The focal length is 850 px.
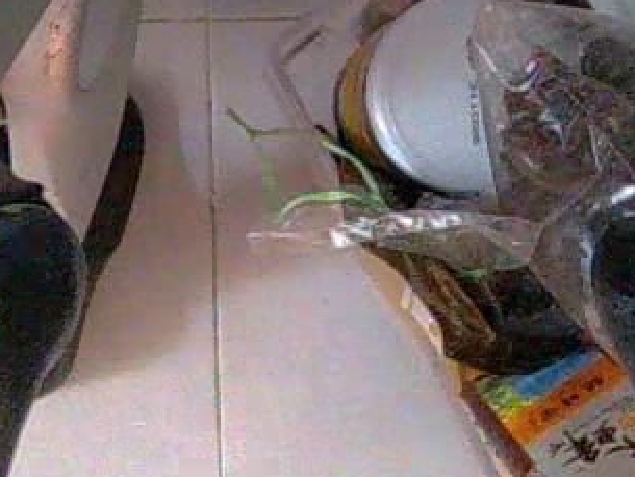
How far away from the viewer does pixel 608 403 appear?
33.4 centimetres

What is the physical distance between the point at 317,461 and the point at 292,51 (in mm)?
270

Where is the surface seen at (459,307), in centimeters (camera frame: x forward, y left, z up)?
(34.4, -5.6, -2.7)

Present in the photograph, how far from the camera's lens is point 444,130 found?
1.079 ft

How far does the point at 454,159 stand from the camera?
1.095 feet

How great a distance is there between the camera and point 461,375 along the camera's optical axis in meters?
0.354

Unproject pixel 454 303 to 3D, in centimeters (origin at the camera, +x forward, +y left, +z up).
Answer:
(34.4, -5.4, -2.5)

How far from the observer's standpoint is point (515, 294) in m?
0.346

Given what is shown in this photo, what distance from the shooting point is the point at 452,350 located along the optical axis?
348mm

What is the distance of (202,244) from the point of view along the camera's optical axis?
0.581 m

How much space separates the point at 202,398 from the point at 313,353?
0.079 meters

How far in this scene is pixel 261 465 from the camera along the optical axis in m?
0.562

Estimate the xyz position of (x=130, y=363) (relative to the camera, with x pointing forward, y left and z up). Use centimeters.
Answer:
(57.4, 12.7, -8.3)

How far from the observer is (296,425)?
56.6cm

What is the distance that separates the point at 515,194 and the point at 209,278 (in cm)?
31.6
